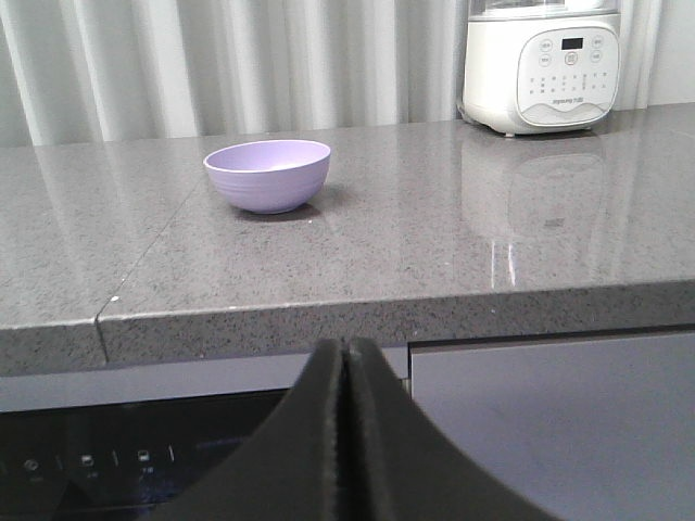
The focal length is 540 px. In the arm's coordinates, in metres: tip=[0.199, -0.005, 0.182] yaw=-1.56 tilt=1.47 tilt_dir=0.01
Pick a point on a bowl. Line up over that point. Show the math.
Bowl: at (272, 176)
Where the gripper would land: below the image
Offset right in the image ≈ -0.071 m
Offset up in the image ≈ 0.391 m
Image right, in the arm's axes = (cos(yaw), sin(yaw)) = (cos(-1.56), sin(-1.56)) = (0.011, -1.000)
Image up, in the arm's axes = (-sin(yaw), cos(yaw)) = (1.000, 0.011)
Move = offset right × image right + offset up × image up = -0.071 × (0.011, -1.000) + 0.391 × (1.000, 0.011) = (0.390, 0.075) m
New position = tip + move = (0.199, -0.005) + (0.390, 0.075) = (0.589, 0.070) m
Distance to move = √(0.390² + 0.075²) = 0.397 m
Lined up to begin with (within 0.02 m)? 0.397 ≥ 0.02, so no
